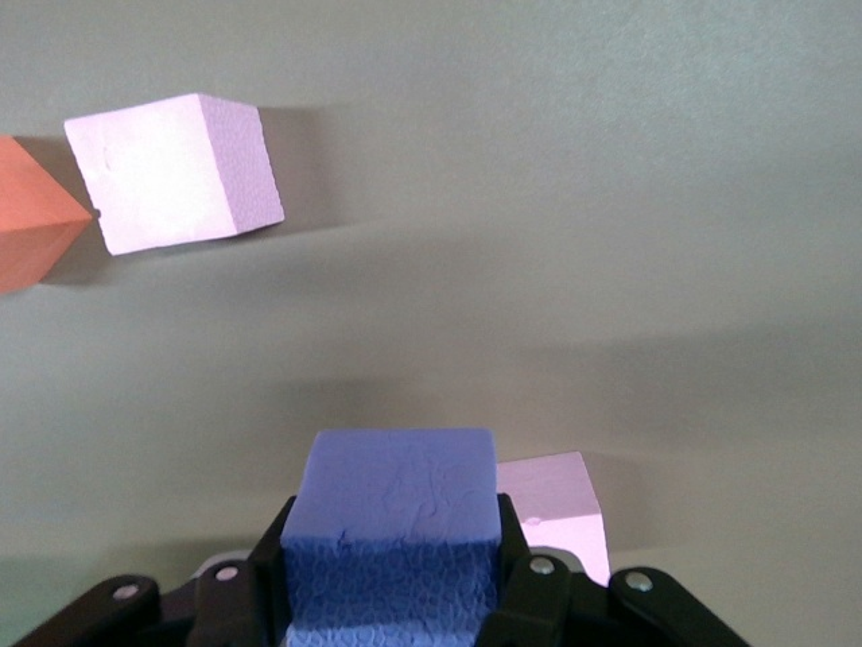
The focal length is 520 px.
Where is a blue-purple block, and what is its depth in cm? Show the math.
Location: (391, 538)
Endpoints: (282, 537), (499, 537)
Apparent size = 499 - 282 = 217 px
Real size ≈ 5.3 cm
Distance from the camera = focal length × real size / apparent size = 520 × 5.3 / 217 = 12.7 cm
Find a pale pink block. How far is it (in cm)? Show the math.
Location: (175, 169)
Endpoints: (89, 190), (267, 153)
Apparent size = √((267 - 89)² + (190 - 153)²) = 182 px
Real size ≈ 8.3 cm
Distance from the camera = focal length × real size / apparent size = 520 × 8.3 / 182 = 23.7 cm
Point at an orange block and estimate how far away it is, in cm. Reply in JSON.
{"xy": [43, 219], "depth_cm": 26.3}
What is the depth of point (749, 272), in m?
0.271
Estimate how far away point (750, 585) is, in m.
0.328
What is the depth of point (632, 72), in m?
0.247
